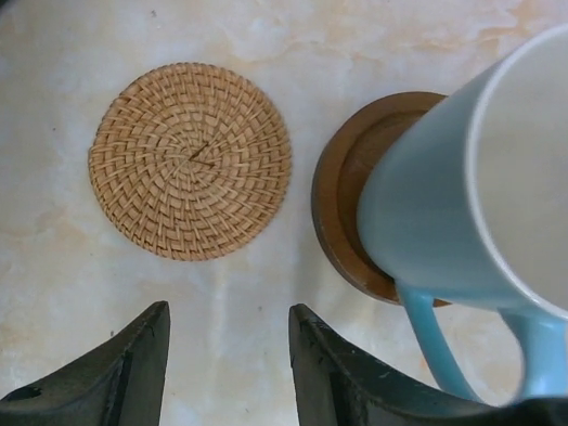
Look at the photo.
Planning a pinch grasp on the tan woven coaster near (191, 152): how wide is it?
0.096 metres
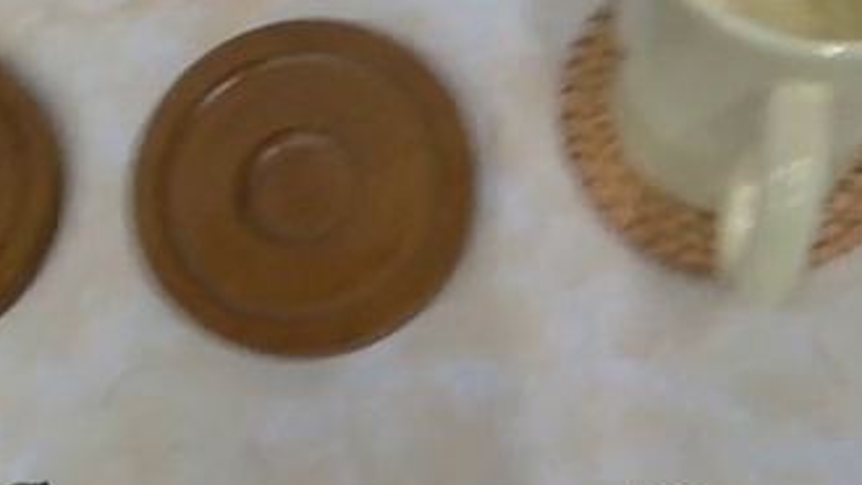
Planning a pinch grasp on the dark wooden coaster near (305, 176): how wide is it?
0.106 metres
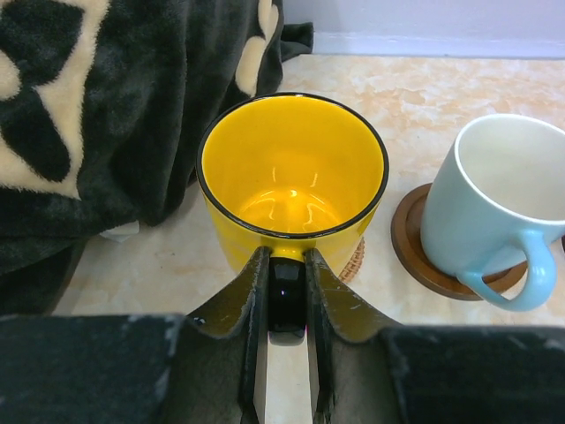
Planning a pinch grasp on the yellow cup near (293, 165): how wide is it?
0.081 metres
